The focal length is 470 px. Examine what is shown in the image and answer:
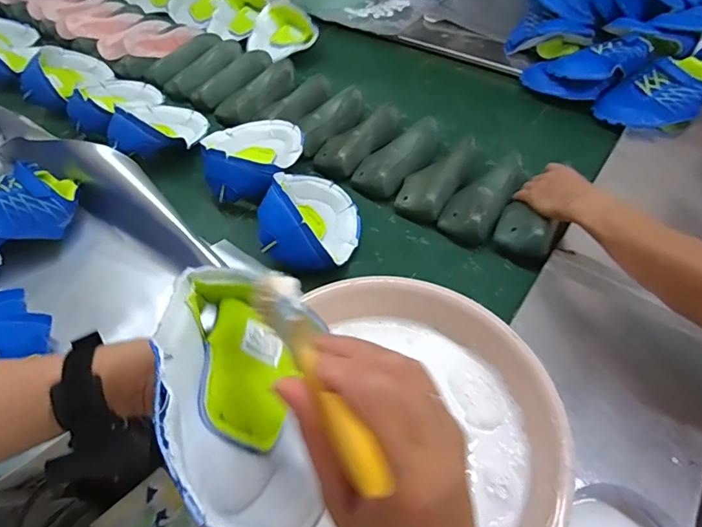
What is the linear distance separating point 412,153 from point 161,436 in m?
0.72

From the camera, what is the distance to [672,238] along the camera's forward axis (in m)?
0.54

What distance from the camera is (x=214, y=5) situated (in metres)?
1.27

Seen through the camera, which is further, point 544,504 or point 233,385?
point 544,504

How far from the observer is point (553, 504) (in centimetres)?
40.9

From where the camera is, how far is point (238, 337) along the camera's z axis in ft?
1.10

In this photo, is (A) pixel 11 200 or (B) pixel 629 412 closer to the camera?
(B) pixel 629 412

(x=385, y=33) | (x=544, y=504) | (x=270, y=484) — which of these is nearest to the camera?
(x=270, y=484)

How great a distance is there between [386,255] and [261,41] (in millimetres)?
763

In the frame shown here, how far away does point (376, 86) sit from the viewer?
114.2 cm

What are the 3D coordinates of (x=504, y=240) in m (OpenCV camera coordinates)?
(0.240, -0.037, 0.753)

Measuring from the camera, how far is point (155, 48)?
1124mm

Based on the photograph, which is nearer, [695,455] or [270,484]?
[270,484]

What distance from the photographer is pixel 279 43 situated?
1.17 m

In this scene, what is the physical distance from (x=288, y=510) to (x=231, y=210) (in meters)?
0.61

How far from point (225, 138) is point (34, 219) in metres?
0.35

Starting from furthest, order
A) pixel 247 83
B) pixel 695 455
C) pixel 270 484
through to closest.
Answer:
pixel 247 83, pixel 695 455, pixel 270 484

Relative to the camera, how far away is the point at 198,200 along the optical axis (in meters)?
0.84

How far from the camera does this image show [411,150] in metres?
0.86

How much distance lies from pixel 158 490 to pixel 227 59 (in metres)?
0.92

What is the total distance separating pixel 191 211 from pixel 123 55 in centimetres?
60.7

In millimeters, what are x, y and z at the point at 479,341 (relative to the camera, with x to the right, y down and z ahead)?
(139, 85, 526)

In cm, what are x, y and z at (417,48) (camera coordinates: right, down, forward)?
(17.6, -57.3, 125.0)
